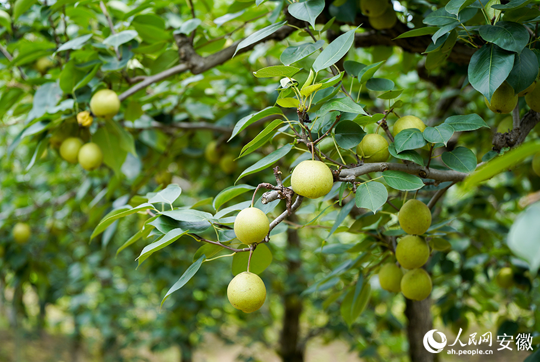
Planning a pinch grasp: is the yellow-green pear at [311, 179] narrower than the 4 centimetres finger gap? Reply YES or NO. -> NO
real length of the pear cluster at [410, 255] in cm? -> 17.8 centimetres
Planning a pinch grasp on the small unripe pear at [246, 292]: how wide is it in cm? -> 5.8 centimetres
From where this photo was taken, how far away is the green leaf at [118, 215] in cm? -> 84.1 centimetres
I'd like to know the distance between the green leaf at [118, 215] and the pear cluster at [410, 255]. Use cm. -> 51.7 centimetres
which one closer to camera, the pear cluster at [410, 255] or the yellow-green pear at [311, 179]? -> The yellow-green pear
